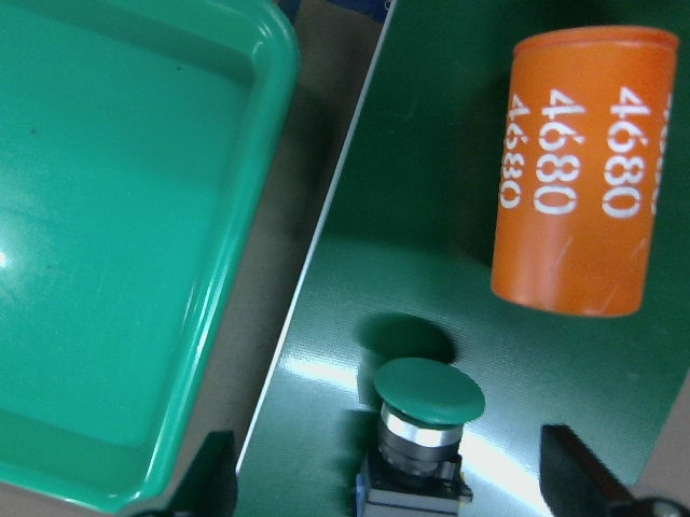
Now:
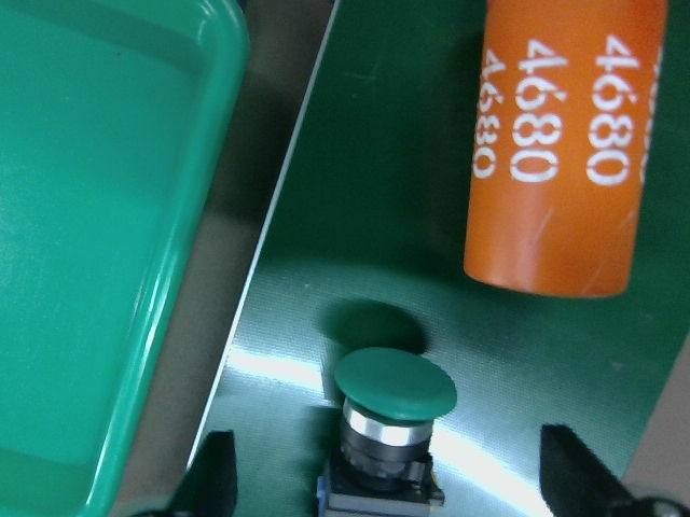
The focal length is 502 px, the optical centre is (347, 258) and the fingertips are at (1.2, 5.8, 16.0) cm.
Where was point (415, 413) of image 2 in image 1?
[447, 418]
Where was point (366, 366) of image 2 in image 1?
[401, 374]
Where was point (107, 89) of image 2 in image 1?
[168, 101]
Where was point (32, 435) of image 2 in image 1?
[92, 417]
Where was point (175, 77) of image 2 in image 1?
[230, 90]
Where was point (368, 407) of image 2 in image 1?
[404, 411]
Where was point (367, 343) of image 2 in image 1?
[402, 353]
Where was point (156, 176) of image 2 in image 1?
[213, 180]
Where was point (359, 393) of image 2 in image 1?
[396, 399]
